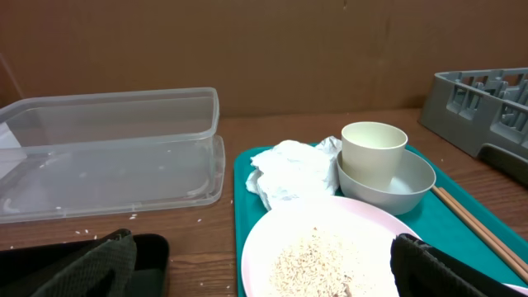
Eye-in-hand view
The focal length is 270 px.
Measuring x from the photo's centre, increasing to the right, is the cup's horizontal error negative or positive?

positive

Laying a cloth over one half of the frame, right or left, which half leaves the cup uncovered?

left

